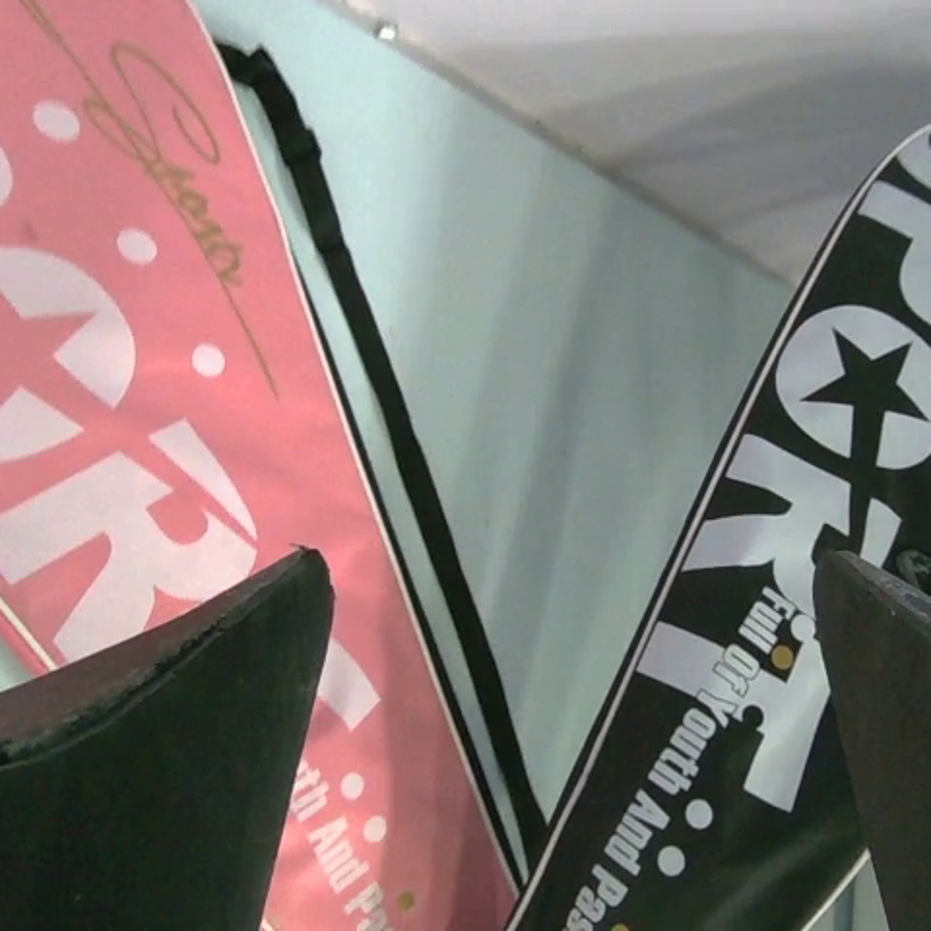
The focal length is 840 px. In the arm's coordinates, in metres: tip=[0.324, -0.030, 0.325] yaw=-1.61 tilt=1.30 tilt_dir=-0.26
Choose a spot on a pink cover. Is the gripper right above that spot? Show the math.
Pink cover: pixel (28, 305)
Spot straight below the gripper: (149, 686)
Error right in the image ≈ -0.081 m
Error up in the image ≈ 0.155 m
Image right, in the arm's axes = (cos(yaw), sin(yaw)) = (cos(-1.61), sin(-1.61)) = (-0.039, -0.999)
Image up, in the arm's axes = (-sin(yaw), cos(yaw)) = (0.999, -0.039)
Move = error right × image right + error up × image up = -0.081 × (-0.039, -0.999) + 0.155 × (0.999, -0.039) = (0.158, 0.075) m
Goal = tip + move = (0.324, -0.030) + (0.158, 0.075) = (0.482, 0.045) m
Length of the move = √(0.158² + 0.075²) = 0.175 m
Lined up (within 0.02 m)? 0.175 ≥ 0.02, so no
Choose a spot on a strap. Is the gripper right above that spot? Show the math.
Strap: pixel (251, 66)
Spot straight below the gripper: (149, 686)
Error right in the image ≈ -0.006 m, ignoring height (the point only appears right of the landing spot because of the viewpoint)
Error up in the image ≈ 0.341 m
Image right, in the arm's axes = (cos(yaw), sin(yaw)) = (cos(-1.61), sin(-1.61)) = (-0.039, -0.999)
Image up, in the arm's axes = (-sin(yaw), cos(yaw)) = (0.999, -0.039)
Move = error right × image right + error up × image up = -0.006 × (-0.039, -0.999) + 0.341 × (0.999, -0.039) = (0.341, -0.007) m
Goal = tip + move = (0.324, -0.030) + (0.341, -0.007) = (0.665, -0.037) m
Length of the move = √(0.341² + (-0.007)²) = 0.341 m
Lined up (within 0.02 m)? 0.341 ≥ 0.02, so no
